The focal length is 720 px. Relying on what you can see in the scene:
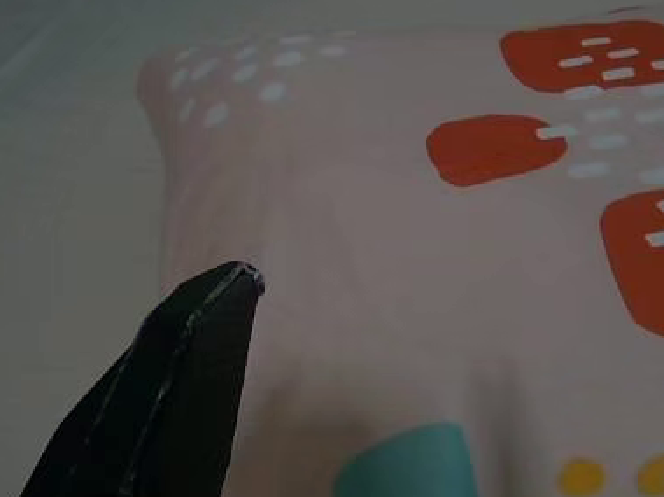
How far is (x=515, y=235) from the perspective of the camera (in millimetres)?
273

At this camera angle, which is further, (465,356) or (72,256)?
(72,256)

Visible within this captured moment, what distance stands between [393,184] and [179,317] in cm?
20.9

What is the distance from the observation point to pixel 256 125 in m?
0.329

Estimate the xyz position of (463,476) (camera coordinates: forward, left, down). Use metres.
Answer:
(0.244, -0.045, 0.078)

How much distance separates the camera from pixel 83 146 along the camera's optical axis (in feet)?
1.898

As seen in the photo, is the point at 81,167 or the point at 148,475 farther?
the point at 81,167

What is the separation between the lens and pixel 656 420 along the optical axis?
0.781ft

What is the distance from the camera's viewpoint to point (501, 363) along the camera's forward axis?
253 millimetres

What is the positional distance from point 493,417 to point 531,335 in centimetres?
3.2

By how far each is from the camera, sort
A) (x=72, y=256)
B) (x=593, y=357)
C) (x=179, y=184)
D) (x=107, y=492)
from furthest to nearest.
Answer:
(x=72, y=256) > (x=179, y=184) > (x=593, y=357) > (x=107, y=492)

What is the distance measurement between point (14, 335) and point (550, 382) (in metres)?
0.360

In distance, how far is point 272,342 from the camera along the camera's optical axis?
277 millimetres

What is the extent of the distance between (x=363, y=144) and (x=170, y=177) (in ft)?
0.368

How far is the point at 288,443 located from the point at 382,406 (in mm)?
37

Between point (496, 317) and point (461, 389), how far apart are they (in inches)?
1.14

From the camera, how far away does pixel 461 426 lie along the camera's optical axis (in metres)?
0.249

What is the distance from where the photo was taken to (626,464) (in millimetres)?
235

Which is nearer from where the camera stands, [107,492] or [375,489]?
[107,492]

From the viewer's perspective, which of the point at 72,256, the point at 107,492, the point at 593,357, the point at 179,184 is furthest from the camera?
the point at 72,256

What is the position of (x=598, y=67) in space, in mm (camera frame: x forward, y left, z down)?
(320, -124, -84)

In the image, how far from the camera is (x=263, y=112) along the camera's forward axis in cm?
33.0

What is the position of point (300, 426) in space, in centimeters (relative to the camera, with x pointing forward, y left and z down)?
(26.5, 1.0, 6.4)
